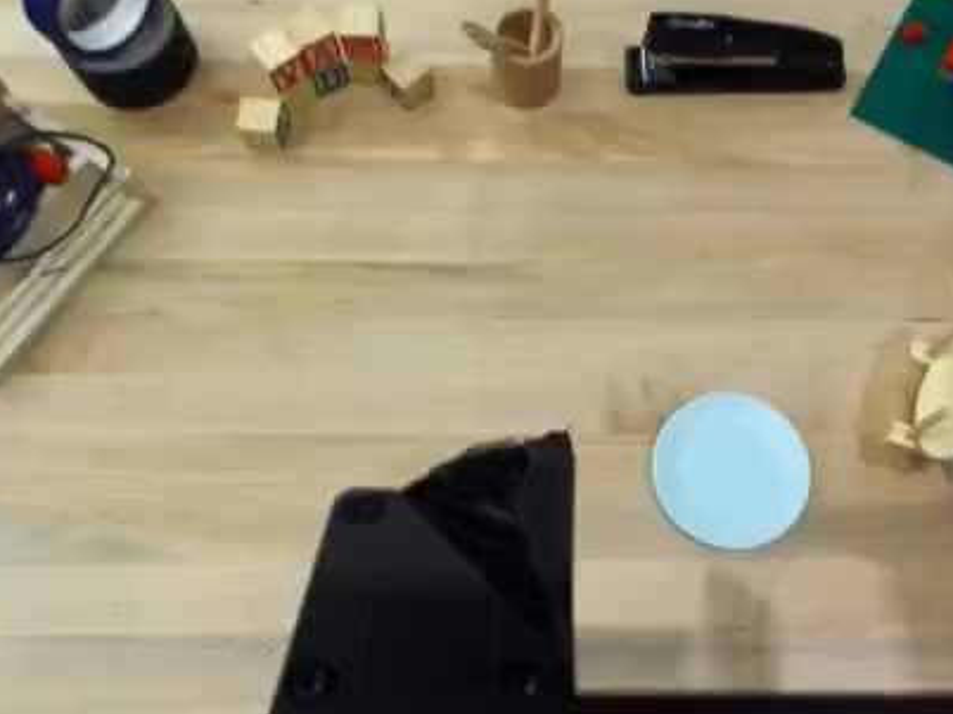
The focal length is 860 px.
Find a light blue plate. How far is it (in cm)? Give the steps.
Location: (731, 466)
Edge pixels: (653, 470), (809, 470)
Span in the image = 809 - 653 = 156 px
True span ≈ 11.4 cm
Depth = focal length · true span / span in the image = 860 · 11.4 / 156 = 62.8 cm
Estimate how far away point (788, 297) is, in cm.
67.4
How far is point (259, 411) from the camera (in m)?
0.630
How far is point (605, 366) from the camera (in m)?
0.651
